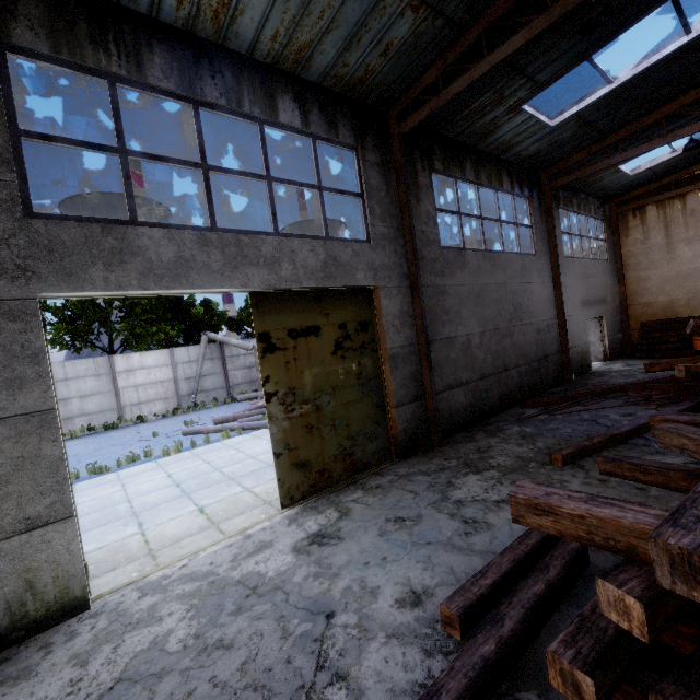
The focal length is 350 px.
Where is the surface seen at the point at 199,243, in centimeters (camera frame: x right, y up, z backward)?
(-230, 163, -535)

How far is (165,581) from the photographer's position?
4660 mm

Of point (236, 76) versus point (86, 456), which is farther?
point (86, 456)

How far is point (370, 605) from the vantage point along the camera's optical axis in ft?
12.3

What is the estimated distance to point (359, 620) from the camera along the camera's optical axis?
11.7 feet

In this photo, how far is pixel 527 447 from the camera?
7488 mm

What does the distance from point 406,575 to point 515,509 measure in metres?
2.23

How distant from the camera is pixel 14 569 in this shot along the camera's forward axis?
3924mm

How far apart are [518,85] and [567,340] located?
8674mm

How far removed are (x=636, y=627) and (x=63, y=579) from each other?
559cm

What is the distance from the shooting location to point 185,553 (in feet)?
17.7

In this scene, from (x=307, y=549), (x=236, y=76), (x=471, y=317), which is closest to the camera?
(x=307, y=549)

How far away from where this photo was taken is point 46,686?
332cm

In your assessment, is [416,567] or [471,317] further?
[471,317]

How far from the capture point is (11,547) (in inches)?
154

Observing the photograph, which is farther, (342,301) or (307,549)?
(342,301)

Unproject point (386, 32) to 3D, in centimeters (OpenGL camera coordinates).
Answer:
(64, 555, -612)

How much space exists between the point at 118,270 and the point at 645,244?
22.0 metres

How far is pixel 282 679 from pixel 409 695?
110 cm

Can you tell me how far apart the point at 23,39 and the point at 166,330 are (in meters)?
25.7

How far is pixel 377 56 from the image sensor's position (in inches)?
259

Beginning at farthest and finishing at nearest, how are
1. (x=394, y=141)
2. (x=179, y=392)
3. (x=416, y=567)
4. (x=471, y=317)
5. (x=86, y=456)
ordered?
1. (x=179, y=392)
2. (x=86, y=456)
3. (x=471, y=317)
4. (x=394, y=141)
5. (x=416, y=567)

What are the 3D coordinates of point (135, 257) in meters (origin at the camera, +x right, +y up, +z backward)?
(-2.96, 1.27, -4.81)
